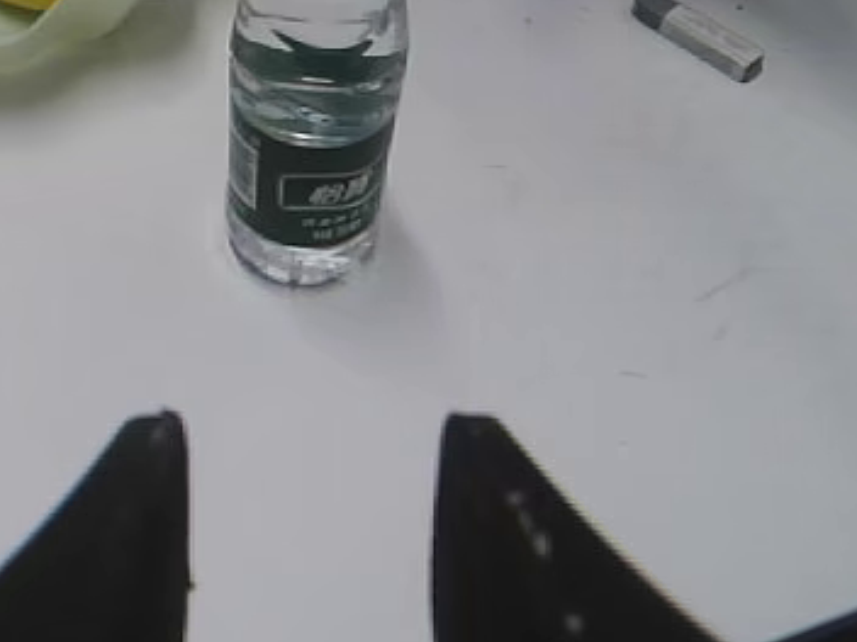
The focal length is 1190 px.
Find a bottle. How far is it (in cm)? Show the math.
Position in the image: (317, 91)
Edge pixels: (229, 53), (407, 56)
Size in the image = sqrt((407 - 229)^2 + (56 - 53)^2) = 178 px
Actual size ≈ 5.7 cm
Depth = focal length * actual size / size in the image = 1190 * 5.7 / 178 = 38.1 cm
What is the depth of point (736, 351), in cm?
43.9
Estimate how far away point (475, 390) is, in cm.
42.1
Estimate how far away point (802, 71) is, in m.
0.55
